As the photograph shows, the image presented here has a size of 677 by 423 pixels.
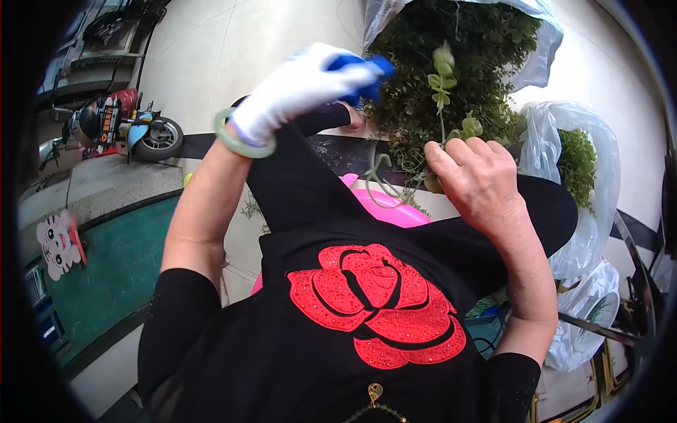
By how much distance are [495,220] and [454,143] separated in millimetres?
90

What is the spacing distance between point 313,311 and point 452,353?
0.139 m

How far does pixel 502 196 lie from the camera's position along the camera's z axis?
17.3 cm

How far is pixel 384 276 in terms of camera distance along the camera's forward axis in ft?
0.744

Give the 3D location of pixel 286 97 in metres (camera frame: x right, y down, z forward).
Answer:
(-0.055, -0.095, 0.165)

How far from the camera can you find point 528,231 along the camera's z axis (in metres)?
0.179

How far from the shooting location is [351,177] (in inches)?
29.81

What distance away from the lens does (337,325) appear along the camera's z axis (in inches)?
6.51

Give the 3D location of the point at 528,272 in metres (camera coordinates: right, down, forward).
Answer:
(0.216, 0.079, 0.186)

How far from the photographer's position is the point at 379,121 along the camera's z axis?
25.65 inches

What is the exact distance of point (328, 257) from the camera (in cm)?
27.4

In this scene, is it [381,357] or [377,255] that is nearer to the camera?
[381,357]

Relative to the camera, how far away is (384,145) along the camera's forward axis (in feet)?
2.374

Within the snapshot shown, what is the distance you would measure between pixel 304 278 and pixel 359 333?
76 millimetres

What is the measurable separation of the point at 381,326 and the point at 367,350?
0.028 m

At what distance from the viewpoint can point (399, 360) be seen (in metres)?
0.162

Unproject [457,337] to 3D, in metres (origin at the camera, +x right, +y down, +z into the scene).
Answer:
(0.108, 0.133, 0.170)

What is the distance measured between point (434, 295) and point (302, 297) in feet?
0.501

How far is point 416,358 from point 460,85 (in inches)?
23.59
